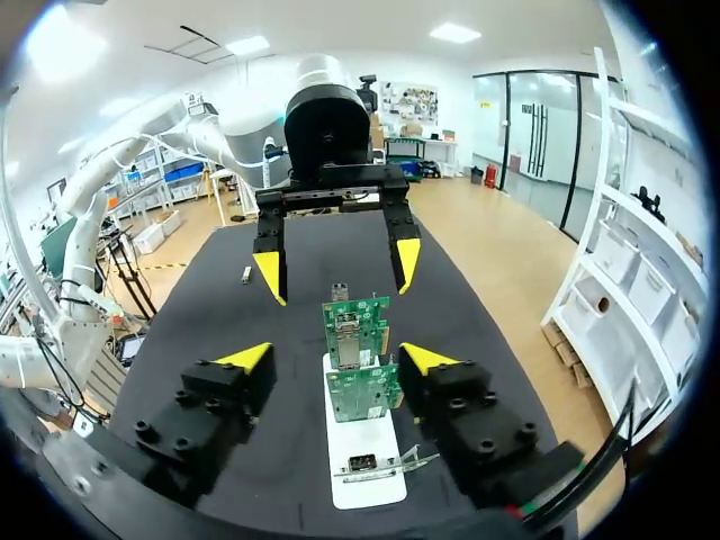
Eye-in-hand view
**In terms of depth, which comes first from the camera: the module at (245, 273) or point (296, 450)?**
Point (296, 450).

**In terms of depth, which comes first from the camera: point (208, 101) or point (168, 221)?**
Point (168, 221).

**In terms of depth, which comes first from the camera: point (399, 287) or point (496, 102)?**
Point (399, 287).

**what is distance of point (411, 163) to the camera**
3.6m.

